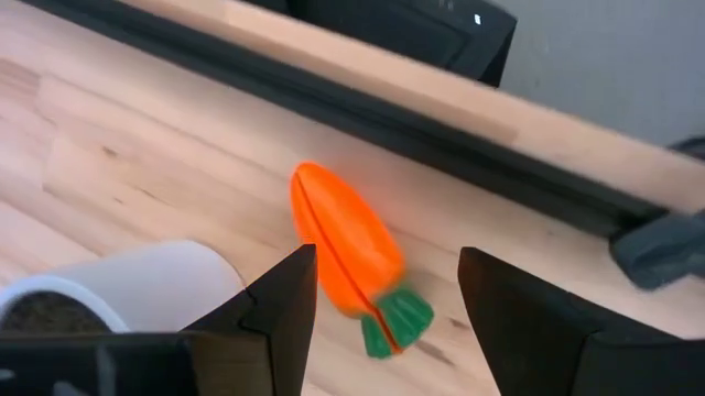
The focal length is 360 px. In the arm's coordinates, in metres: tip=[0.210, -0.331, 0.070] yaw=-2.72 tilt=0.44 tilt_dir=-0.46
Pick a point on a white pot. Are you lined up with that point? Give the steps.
White pot: pixel (150, 287)
Where the gripper would land: (412, 236)
Offset right in the picture ≈ -0.107 m
Offset up in the picture ≈ -0.020 m
Picture right, in the arm's axes = (cos(yaw), sin(yaw)) = (cos(-2.72), sin(-2.72)) = (-0.912, -0.409)
Picture up, in the arm's axes = (-sin(yaw), cos(yaw)) = (0.409, -0.912)
Move = offset right × picture right + offset up × picture up = -0.107 × (-0.912, -0.409) + (-0.020) × (0.409, -0.912) = (0.089, 0.062) m
Target = tip + move = (0.210, -0.331) + (0.089, 0.062) = (0.299, -0.269) m
Distance to move = √(0.089² + 0.062²) = 0.108 m
Lined up (within 0.02 m)? 0.108 ≥ 0.02, so no
